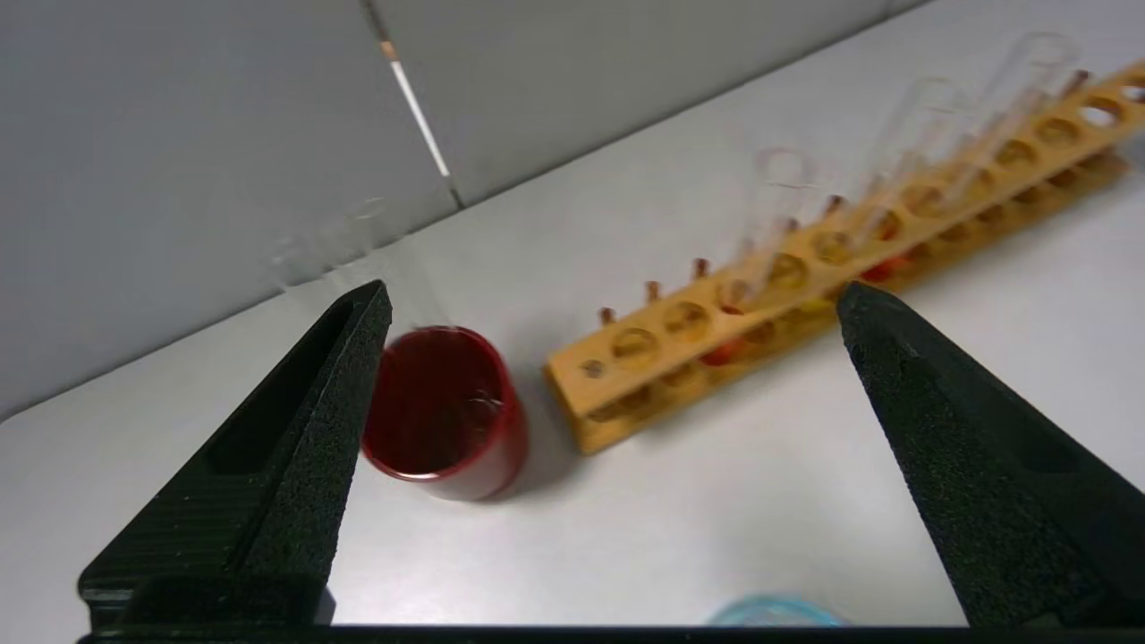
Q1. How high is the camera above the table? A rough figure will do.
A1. approximately 35cm

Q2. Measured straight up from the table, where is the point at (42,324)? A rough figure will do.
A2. approximately 6cm

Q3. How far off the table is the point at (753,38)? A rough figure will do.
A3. approximately 4cm

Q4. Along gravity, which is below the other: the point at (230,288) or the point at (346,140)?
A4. the point at (230,288)

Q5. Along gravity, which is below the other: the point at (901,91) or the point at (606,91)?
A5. the point at (901,91)

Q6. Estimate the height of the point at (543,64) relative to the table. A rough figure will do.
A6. approximately 9cm

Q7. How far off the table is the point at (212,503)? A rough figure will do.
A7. approximately 29cm

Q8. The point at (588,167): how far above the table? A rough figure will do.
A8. approximately 0cm

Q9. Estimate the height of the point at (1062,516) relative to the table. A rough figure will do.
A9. approximately 28cm

